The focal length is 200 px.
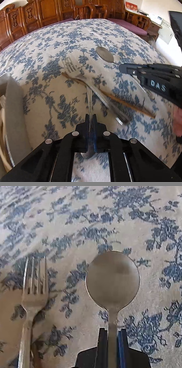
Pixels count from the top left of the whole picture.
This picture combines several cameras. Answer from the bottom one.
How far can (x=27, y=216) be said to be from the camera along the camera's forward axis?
0.342m

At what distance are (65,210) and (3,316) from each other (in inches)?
7.89

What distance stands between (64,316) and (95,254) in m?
0.080

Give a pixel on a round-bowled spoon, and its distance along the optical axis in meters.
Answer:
(112,280), 0.152 meters

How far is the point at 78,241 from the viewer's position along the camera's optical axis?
0.794 ft

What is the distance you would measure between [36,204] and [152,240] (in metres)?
0.267

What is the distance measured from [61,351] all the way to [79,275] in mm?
82

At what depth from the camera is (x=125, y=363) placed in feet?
0.279

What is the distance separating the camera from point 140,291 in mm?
169

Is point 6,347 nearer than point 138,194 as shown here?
Yes

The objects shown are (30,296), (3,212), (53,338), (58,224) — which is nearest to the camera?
(53,338)

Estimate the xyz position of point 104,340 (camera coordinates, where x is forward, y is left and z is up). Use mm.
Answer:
(106, -7, -35)

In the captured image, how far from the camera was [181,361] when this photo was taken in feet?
0.386

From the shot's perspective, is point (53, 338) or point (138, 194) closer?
point (53, 338)

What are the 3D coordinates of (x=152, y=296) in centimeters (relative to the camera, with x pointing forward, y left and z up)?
(16.2, -5.2, -1.7)

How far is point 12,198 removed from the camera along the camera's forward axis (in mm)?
471

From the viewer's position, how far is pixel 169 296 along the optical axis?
0.157 metres

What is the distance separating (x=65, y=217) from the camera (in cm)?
29.7
